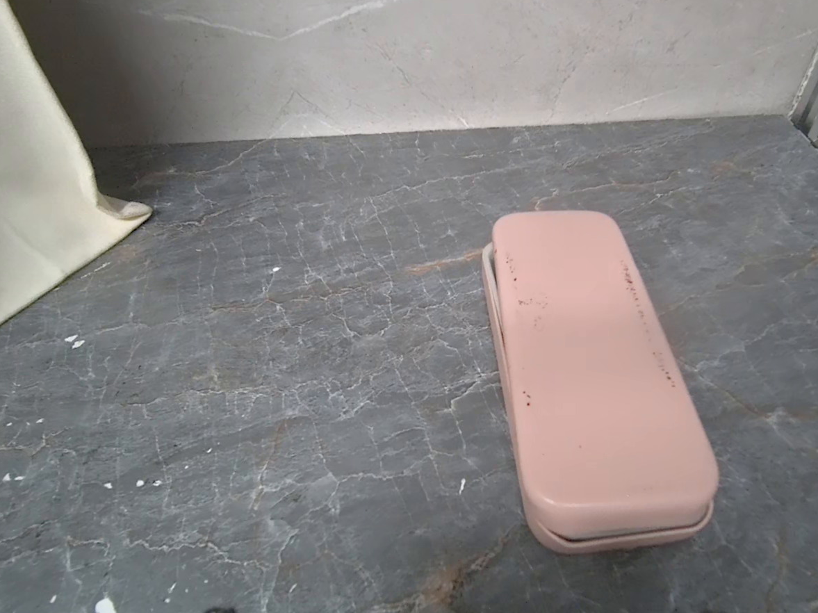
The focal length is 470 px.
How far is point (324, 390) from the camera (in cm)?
22.3
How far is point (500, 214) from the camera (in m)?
0.313
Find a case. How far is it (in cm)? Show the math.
Location: (595, 366)
Edges: (503, 394), (675, 362)
Apparent span = √((675 − 503)² + (394 − 362)²) = 175 px
True span ≈ 7.2 cm
Depth = focal length × true span / apparent span = 470 × 7.2 / 175 = 19.3 cm
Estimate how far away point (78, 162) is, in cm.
28.0
